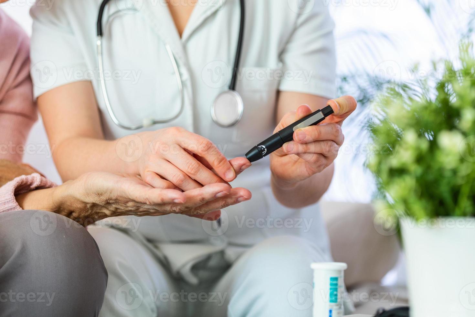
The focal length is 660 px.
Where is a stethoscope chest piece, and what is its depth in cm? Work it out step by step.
Pixel: (227, 109)
Edge pixels: (221, 126), (234, 91)
Size in the image = sqrt((234 - 221)^2 + (126 - 91)^2) = 37 px
Physical size: about 4.6 cm
Depth = focal length * physical size / size in the image = 660 * 4.6 / 37 = 82.1 cm
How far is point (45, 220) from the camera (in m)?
0.607
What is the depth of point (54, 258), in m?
0.588
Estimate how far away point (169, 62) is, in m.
0.811
